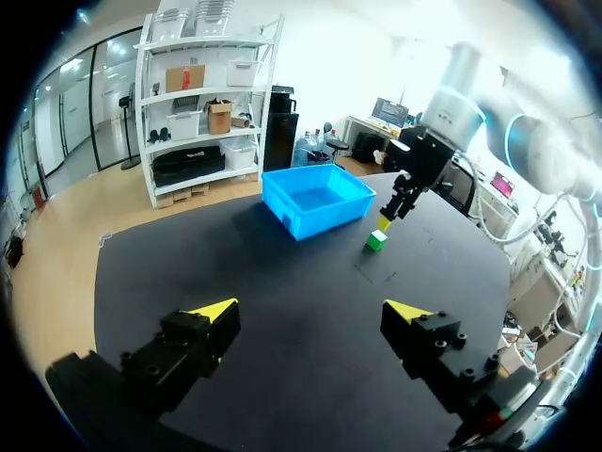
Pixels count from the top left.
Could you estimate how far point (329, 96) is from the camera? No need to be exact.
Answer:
Approximately 217 centimeters
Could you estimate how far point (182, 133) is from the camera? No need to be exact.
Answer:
Approximately 117 centimeters
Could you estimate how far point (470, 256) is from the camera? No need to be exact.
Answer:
Approximately 46 centimeters
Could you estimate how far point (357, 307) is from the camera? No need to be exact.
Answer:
Approximately 30 centimeters
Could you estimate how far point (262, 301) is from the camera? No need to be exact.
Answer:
Approximately 28 centimeters
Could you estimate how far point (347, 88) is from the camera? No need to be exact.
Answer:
Approximately 223 centimeters
